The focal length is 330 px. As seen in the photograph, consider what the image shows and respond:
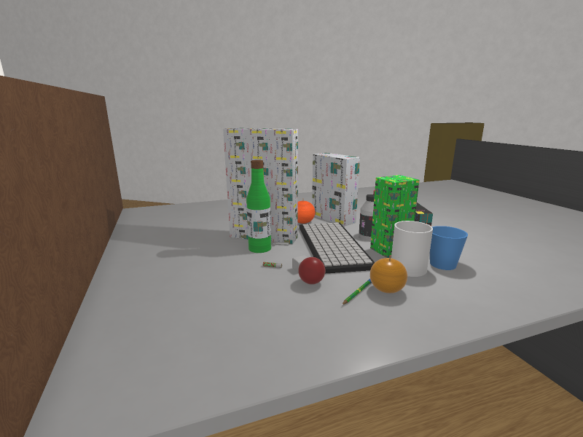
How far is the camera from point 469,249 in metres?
0.87

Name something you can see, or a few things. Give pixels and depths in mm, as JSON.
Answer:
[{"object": "box", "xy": [335, 187], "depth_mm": 1035}, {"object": "bottle", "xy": [258, 211], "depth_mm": 819}, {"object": "pencil", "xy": [356, 292], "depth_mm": 657}, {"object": "cup", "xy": [447, 247], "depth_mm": 738}]

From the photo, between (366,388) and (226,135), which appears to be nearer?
(226,135)

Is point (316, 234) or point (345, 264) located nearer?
point (345, 264)

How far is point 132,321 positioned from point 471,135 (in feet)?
8.23

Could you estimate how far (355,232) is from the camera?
3.257 ft

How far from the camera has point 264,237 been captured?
0.84m

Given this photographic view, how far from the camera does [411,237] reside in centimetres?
70.7

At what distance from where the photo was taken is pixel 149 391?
0.44m

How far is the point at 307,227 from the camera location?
0.99 metres

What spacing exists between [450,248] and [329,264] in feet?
0.88

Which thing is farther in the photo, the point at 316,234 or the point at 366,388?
the point at 366,388

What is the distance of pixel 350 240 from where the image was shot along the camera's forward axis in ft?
2.91

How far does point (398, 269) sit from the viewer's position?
2.095 ft

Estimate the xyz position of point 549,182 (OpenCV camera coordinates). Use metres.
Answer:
(0.991, -0.139, 1.283)

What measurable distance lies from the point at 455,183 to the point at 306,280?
1.27 metres

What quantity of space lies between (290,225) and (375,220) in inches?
8.72

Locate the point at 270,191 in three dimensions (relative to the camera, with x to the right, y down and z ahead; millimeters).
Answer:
(-57, -72, 878)
